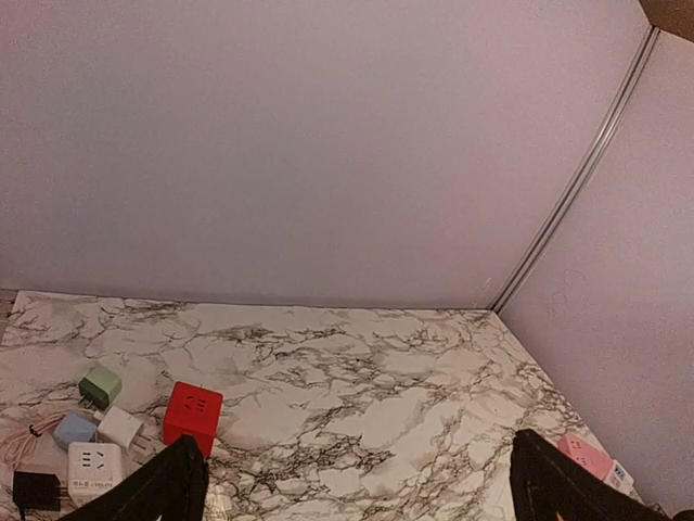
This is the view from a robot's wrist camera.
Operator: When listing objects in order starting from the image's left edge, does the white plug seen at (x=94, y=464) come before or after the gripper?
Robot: before
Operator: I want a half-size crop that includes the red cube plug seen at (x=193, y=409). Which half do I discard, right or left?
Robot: right
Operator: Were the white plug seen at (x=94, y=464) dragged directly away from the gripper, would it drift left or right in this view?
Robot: left
